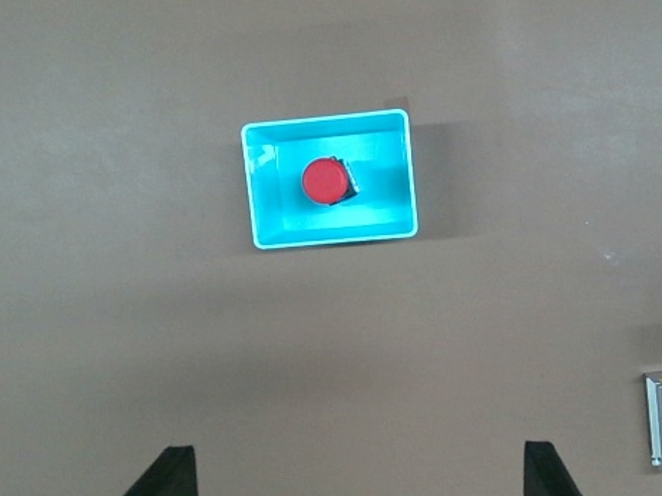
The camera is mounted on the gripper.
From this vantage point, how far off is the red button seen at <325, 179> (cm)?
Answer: 44.8 centimetres
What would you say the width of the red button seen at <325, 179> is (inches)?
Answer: 1.4 inches
